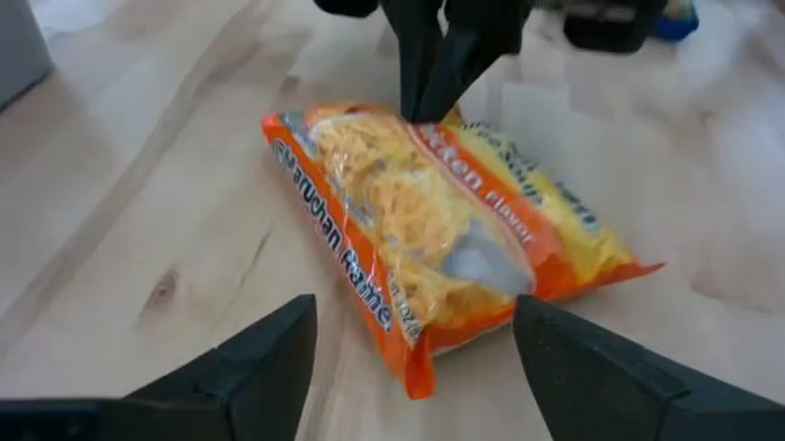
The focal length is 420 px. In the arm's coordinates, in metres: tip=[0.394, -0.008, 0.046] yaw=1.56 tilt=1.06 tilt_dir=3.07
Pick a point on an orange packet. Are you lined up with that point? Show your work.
Orange packet: pixel (441, 235)
Spot straight below the gripper: (399, 366)
Error right in the picture ≈ 0.015 m
Error up in the picture ≈ 0.044 m
Picture right, in the arm's axes = (cos(yaw), sin(yaw)) = (cos(1.56), sin(1.56)) = (0.011, 1.000)
Picture up, in the arm's axes = (-sin(yaw), cos(yaw)) = (-1.000, 0.011)
Move = error right · picture right + error up · picture up = 0.015 · (0.011, 1.000) + 0.044 · (-1.000, 0.011) = (-0.044, 0.015) m
Goal = tip + move = (0.394, -0.008) + (-0.044, 0.015) = (0.350, 0.007) m
Distance to move = √((-0.044)² + 0.015²) = 0.046 m
Lined up (within 0.02 m)? 0.046 ≥ 0.02, so no
